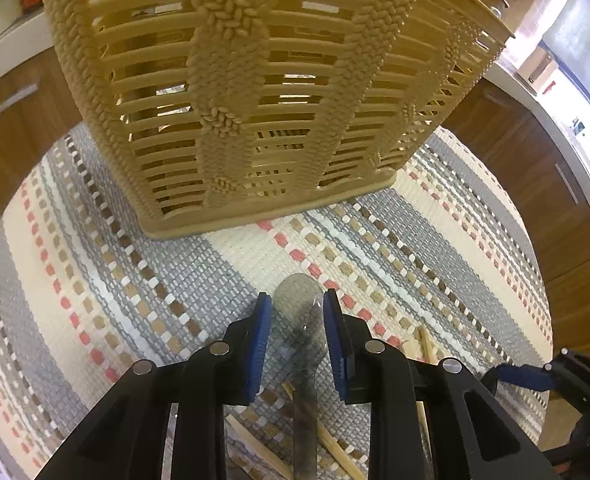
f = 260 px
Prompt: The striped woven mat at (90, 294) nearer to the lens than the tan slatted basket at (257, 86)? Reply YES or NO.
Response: NO

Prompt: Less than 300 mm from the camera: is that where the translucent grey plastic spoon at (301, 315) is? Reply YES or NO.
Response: YES

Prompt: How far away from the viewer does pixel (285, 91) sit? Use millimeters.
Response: 55 mm

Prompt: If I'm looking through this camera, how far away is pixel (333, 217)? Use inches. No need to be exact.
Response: 5 in

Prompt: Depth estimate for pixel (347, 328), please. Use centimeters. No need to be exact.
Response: 8 cm

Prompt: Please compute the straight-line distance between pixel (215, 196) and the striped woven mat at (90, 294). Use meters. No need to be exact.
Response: 0.07 m

